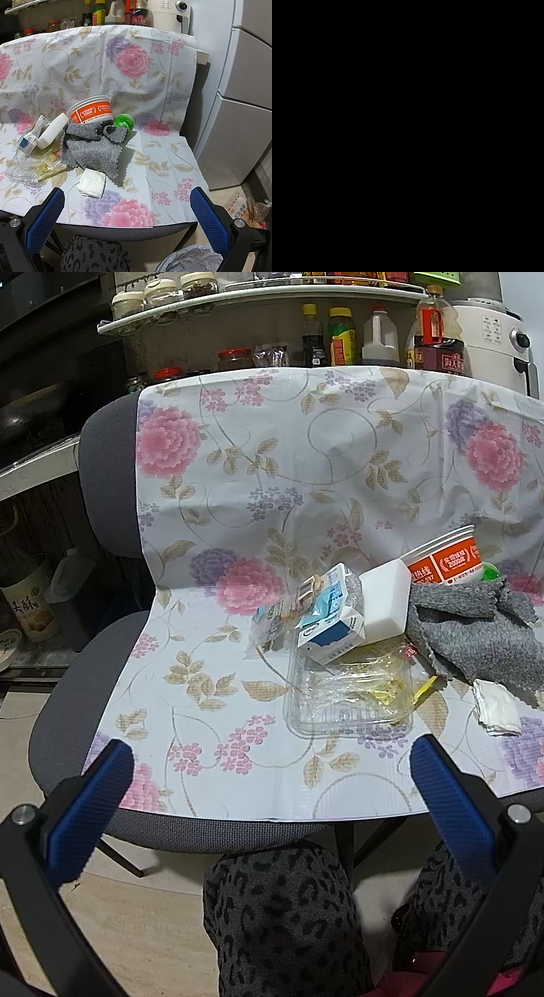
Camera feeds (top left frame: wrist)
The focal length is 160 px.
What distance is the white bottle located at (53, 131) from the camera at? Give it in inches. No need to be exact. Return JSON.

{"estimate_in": 15}

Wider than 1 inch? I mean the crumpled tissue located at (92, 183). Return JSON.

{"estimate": true}

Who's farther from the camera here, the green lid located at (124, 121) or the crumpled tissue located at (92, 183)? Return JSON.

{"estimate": "green lid"}

